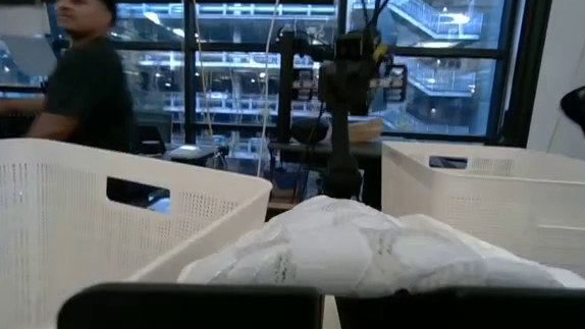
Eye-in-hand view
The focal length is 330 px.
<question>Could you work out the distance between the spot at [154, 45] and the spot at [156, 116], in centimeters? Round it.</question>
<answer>approx. 104 cm</answer>
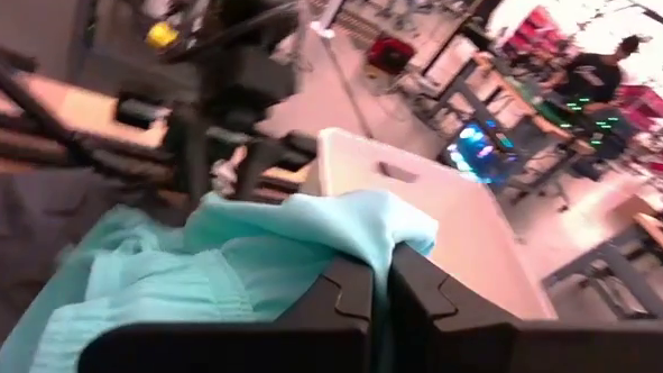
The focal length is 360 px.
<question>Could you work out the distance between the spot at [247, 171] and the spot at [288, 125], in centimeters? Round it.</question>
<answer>approx. 228 cm</answer>
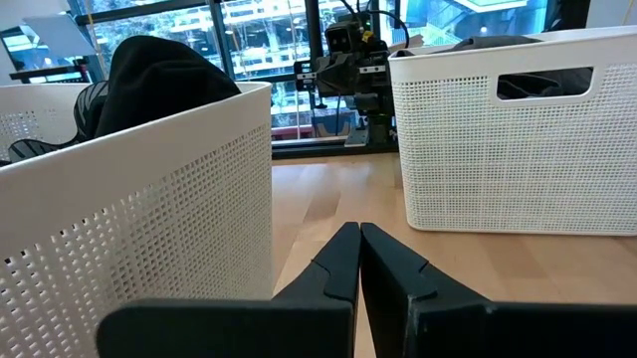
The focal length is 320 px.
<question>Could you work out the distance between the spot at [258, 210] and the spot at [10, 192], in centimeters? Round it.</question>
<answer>approx. 17 cm</answer>
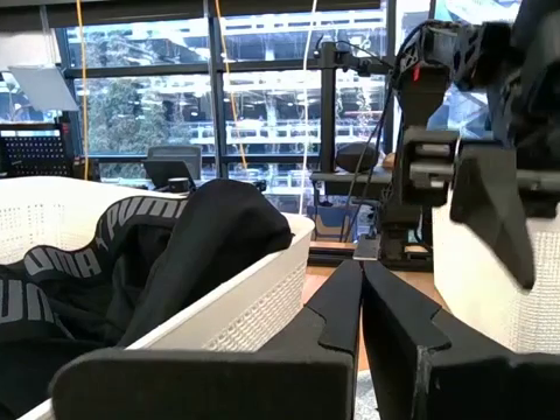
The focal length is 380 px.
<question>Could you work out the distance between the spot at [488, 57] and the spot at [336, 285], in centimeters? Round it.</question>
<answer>approx. 30 cm</answer>
